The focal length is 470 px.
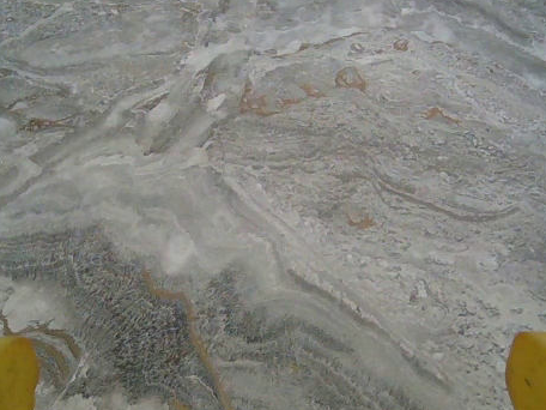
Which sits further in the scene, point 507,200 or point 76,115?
point 76,115

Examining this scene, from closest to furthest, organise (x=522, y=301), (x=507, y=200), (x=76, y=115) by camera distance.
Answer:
(x=522, y=301)
(x=507, y=200)
(x=76, y=115)

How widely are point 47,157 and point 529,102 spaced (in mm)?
205

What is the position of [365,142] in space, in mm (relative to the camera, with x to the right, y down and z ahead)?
(37, -25, 189)

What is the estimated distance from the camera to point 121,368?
5.76 inches

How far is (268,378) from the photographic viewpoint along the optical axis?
14.2cm

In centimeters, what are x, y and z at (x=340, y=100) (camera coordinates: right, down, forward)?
(2.9, -4.6, 20.4)

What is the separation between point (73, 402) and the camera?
0.14 m

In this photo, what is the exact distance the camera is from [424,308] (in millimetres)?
151

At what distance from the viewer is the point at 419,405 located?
13.5 centimetres

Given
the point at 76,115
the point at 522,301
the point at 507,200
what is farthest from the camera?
the point at 76,115

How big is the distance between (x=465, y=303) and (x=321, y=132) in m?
0.09

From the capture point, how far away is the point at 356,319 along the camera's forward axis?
0.492 ft

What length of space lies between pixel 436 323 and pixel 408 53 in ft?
0.42

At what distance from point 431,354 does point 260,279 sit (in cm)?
5.8

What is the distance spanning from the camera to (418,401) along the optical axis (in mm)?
136

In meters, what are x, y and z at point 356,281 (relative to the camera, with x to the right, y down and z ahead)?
(0.027, 0.025, 0.157)

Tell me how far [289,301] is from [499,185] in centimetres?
9.0

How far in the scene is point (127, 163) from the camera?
7.55 inches

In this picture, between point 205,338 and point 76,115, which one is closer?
point 205,338

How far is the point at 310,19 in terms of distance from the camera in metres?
0.24

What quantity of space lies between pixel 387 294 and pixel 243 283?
0.05 metres

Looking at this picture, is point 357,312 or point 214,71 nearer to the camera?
point 357,312
